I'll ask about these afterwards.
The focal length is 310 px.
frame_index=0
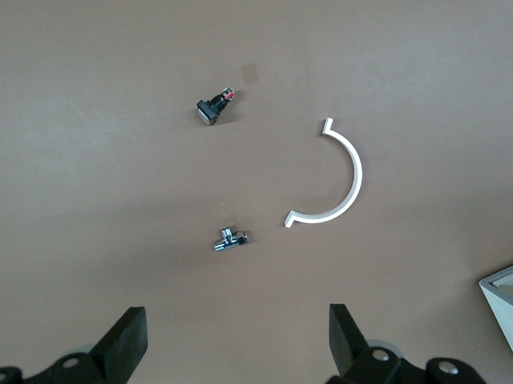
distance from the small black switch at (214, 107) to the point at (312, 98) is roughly 0.16 metres
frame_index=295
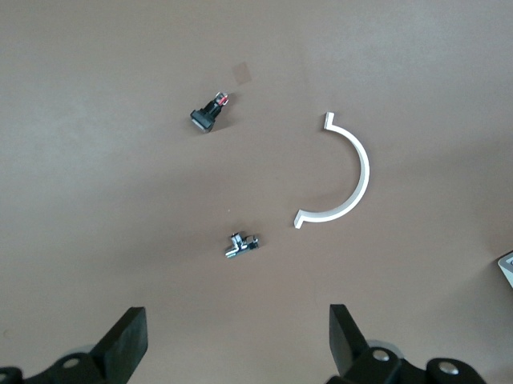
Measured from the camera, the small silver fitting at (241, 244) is 0.53 metres away.
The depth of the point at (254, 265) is 0.56 metres.
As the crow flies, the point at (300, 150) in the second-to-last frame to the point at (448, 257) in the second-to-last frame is 0.33 metres.
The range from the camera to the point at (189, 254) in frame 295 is 0.56 metres.
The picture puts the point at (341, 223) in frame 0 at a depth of 0.54 metres.
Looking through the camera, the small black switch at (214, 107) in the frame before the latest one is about 0.48 metres away.
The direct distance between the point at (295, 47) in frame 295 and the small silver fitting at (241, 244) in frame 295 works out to 0.33 metres.
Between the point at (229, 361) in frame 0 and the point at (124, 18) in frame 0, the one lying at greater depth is the point at (229, 361) in frame 0.
